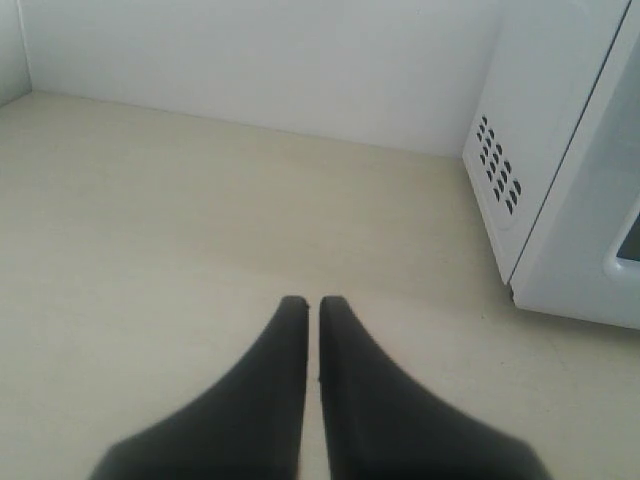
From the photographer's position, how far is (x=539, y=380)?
35.2 centimetres

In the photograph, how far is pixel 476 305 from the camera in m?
0.410

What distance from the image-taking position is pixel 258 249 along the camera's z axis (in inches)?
17.26

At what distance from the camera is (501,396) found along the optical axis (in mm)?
333

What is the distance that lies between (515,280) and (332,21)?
37.1 centimetres

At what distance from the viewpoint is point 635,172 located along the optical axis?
1.062 ft

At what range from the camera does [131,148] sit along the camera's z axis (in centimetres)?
57.1

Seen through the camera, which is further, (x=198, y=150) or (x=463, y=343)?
(x=198, y=150)

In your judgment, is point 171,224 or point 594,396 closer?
point 594,396

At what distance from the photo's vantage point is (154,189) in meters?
0.502

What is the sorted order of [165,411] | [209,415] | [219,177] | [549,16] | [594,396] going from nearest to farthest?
[209,415] < [165,411] < [594,396] < [549,16] < [219,177]

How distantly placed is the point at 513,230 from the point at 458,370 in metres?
0.133

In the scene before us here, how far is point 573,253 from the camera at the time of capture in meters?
0.364

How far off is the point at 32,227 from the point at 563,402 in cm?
43.7

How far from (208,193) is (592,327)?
0.372m

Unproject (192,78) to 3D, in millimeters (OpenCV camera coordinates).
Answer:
(-166, -184, 652)

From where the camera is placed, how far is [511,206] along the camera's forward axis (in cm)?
43.0

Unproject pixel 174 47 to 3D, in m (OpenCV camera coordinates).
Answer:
(-0.184, -0.218, 0.634)

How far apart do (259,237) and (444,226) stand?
0.194 m

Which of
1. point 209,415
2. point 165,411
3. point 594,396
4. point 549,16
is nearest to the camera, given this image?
point 209,415

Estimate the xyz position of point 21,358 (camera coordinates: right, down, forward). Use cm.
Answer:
(-18.7, 8.8, 31.3)

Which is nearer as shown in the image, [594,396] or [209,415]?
[209,415]

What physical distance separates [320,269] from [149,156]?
262mm
